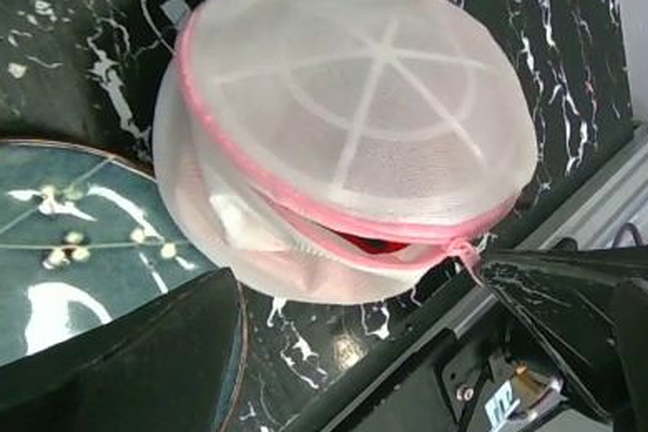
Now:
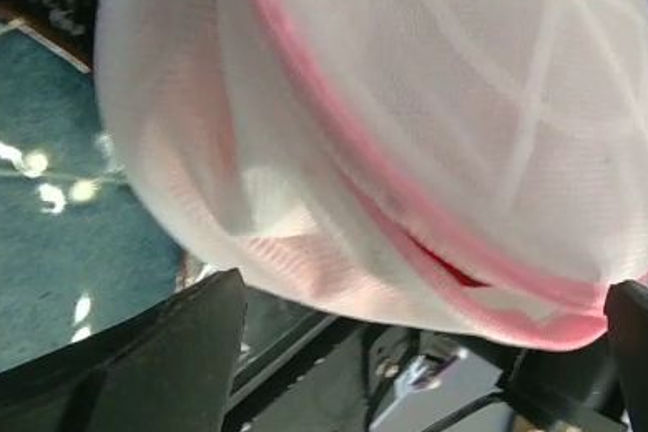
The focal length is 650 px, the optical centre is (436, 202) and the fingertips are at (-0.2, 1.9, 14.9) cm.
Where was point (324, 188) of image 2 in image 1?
[258, 201]
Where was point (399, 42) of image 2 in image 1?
[273, 112]
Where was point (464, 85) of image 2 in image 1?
[311, 126]
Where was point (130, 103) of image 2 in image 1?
[172, 187]
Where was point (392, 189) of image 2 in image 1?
[269, 186]
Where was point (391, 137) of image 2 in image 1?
[264, 158]
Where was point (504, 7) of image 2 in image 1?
[339, 80]
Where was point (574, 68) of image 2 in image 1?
[394, 103]
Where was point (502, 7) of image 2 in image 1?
[338, 80]
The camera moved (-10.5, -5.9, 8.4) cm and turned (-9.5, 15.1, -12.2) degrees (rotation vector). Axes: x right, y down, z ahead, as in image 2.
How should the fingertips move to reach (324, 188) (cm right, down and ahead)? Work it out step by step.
Same point in image 1: (258, 201)
Lens distortion: small
With the camera's turn undone = (258, 201) rotated by (9.5, -15.1, 12.2) degrees = (67, 22)
Parallax in x = 67 - 324 = -257 px
Pixels from centre = 67 - 436 = -369 px
Depth = (focal length · move right - pixels from centre · move ahead) / parallax = (650 · (-10.5) - (-369) · 8.4) / (-257) = (-6825 - (-3099.6)) / (-257) = -3725.4 / (-257) = 14.5 cm
Right of the camera = (x - centre x) · depth / focal length = (324 - 436) · 14.5 / 650 = -2.5 cm
Down from the camera = (y - centre y) · depth / focal length = (188 - 202) · 14.5 / 650 = -0.3 cm
From the fingertips = (right, down, depth) - fingertips = (-2.5, -0.3, 14.5) - (-0.2, 1.9, 14.9) = (-2.3, -2.2, -0.4) cm
Is that point where the fingertips would close? maybe
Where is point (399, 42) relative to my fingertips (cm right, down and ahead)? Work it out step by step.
Same point in image 1: (273, 112)
Lens distortion: small
With the camera's turn undone = (273, 112) rotated by (9.5, -15.1, 12.2) degrees = (102, -76)
Parallax in x = 102 - 399 = -297 px
Pixels from centre = 102 - 436 = -334 px
Depth = (focal length · move right - pixels from centre · move ahead) / parallax = (650 · (-10.5) - (-334) · 8.4) / (-297) = (-6825 - (-2805.6)) / (-297) = -4019.4 / (-297) = 13.5 cm
Right of the camera = (x - centre x) · depth / focal length = (399 - 436) · 13.5 / 650 = -0.8 cm
Down from the camera = (y - centre y) · depth / focal length = (42 - 202) · 13.5 / 650 = -3.3 cm
From the fingertips = (right, down, depth) - fingertips = (-0.8, -3.3, 13.5) - (-0.2, 1.9, 14.9) = (-0.6, -5.2, -1.4) cm
Is that point where the fingertips would close? no
